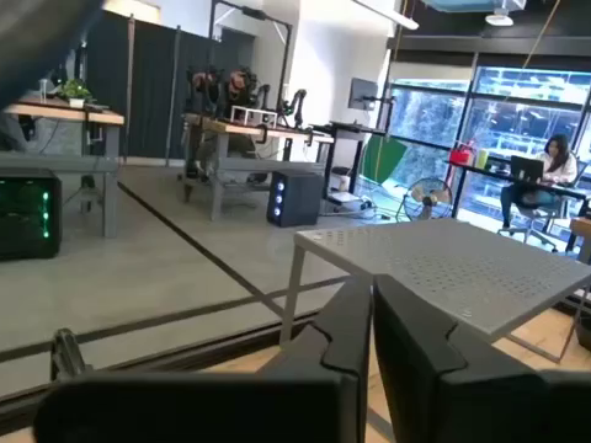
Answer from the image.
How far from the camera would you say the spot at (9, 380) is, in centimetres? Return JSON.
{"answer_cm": 155.7}

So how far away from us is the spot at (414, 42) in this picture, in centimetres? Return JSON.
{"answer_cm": 455.3}

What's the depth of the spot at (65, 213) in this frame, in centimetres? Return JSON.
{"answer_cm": 327.9}

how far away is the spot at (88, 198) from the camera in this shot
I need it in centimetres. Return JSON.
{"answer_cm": 322.3}

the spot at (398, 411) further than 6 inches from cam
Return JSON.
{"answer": false}

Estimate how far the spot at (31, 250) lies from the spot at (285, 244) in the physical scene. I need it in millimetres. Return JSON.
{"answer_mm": 1713}

